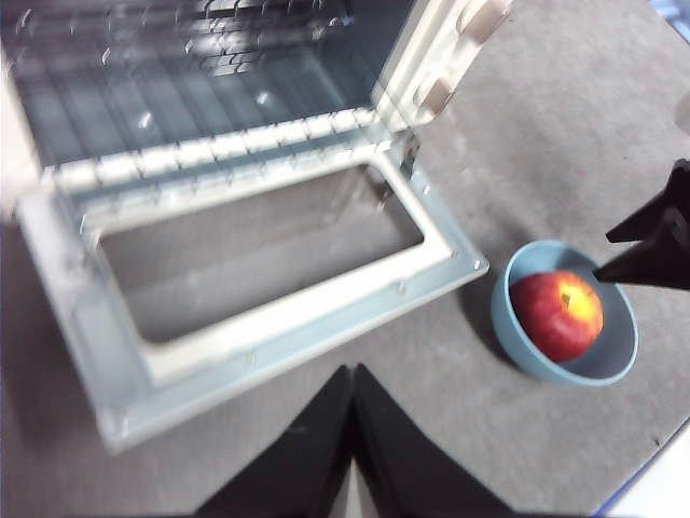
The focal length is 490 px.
Camera distance of the surface at (149, 126)?
Answer:
15.6 in.
Distance from the surface at (190, 48) to the surface at (639, 239)?
Answer:
16.5 in.
For this image, determine the depth of the surface at (542, 438).
Answer:
15.5 in.
What is the distance between the camera and the surface at (559, 257)?
Answer:
17.1 in.
distance from camera to the surface at (639, 239)?
Answer:
16.5 in.
How far does the surface at (190, 48) lie from the point of view of this shot?
Answer:
16.8 in.
Give the 3D distance separating the surface at (443, 63) and the surface at (559, 257).
Answer:
7.7 in.
Compute the depth of the surface at (560, 432) in camera coordinates.
Answer:
15.8 in.
